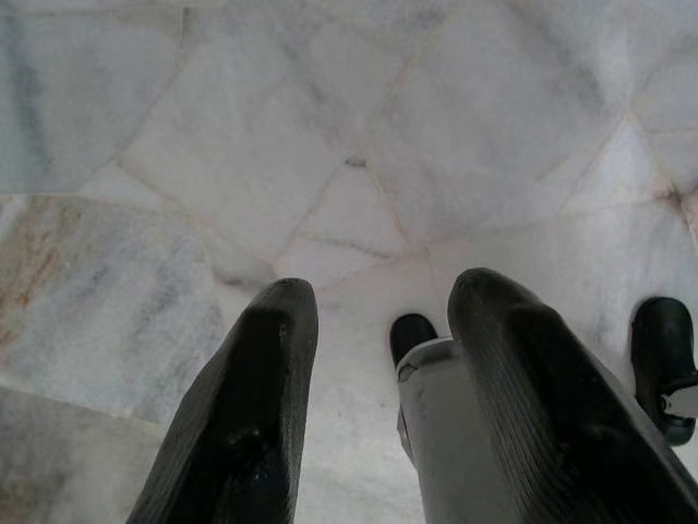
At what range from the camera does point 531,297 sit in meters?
0.08

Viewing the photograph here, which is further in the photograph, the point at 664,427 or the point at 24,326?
the point at 24,326

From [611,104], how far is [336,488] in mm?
718

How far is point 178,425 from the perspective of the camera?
0.06 metres

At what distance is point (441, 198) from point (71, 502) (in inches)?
29.73

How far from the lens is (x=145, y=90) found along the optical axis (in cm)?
73.3

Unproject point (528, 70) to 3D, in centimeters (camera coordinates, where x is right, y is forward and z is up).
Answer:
(27.8, 68.1, 29.7)

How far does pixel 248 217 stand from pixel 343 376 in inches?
11.32

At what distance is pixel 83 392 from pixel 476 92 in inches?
31.00

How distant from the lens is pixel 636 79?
0.67 meters

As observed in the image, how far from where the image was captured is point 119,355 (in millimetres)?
706

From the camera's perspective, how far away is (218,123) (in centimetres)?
71.4

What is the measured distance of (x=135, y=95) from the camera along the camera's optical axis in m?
0.73

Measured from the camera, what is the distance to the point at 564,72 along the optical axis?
67.6cm

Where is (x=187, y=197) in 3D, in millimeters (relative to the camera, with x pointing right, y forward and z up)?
(-264, 711, 104)

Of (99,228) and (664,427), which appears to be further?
(99,228)

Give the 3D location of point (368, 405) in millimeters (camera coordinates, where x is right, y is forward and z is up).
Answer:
(27, 664, -218)

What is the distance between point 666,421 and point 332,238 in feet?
1.76

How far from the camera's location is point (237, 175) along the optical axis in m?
0.70

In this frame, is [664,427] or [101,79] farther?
[101,79]

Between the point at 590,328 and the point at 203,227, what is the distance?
2.005ft
